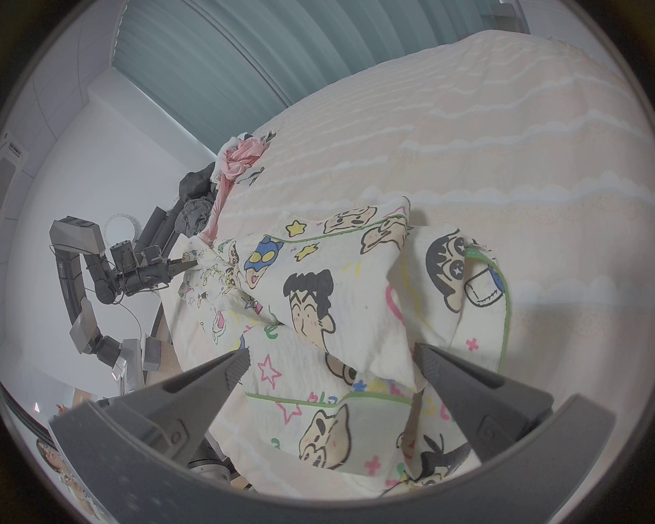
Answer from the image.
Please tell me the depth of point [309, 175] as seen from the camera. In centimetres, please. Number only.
28.7

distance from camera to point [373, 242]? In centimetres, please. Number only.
10.3

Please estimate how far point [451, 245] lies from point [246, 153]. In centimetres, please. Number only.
72.9

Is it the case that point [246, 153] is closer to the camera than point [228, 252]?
No.

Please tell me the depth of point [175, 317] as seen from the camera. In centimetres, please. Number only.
38.8

